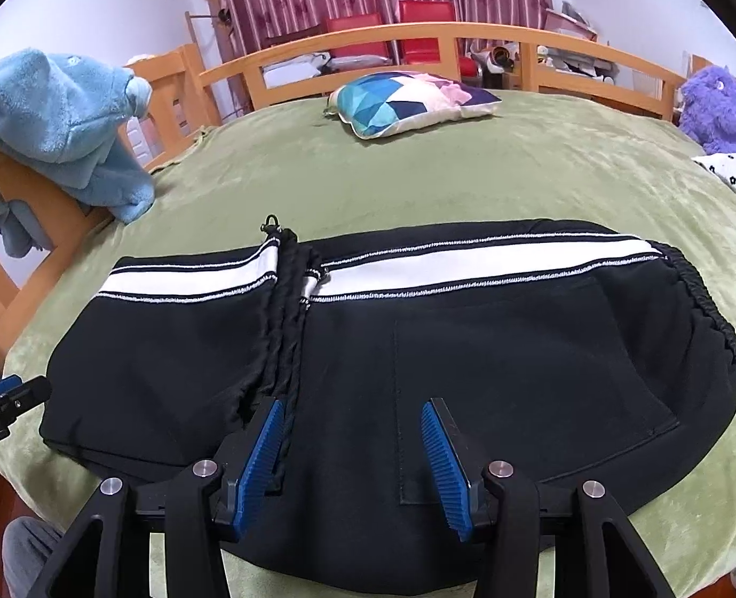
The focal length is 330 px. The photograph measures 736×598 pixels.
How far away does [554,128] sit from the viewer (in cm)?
60.1

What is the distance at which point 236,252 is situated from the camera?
0.968 feet

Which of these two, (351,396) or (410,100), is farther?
(410,100)

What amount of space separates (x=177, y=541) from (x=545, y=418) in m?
0.186

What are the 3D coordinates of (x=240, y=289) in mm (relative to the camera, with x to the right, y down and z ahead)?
(-104, -9, 257)

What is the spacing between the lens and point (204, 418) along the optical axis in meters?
0.167

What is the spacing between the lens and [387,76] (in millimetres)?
649

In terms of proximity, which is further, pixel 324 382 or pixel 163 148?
pixel 163 148

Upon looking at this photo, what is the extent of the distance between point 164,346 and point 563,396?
0.297m

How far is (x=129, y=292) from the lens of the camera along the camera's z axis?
28.7cm

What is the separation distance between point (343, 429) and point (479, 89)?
770mm

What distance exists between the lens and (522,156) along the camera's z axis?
48.5cm

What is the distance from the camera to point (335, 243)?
1.012 feet

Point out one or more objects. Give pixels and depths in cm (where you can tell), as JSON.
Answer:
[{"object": "elastic waistband", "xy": [704, 299]}, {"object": "back pocket", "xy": [507, 385], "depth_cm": 18.7}]

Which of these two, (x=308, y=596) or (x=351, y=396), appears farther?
(x=351, y=396)

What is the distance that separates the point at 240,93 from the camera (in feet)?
6.953

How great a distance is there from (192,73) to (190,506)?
1.308 metres

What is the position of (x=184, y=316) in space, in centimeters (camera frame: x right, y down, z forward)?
(-15.8, 1.3, 25.4)
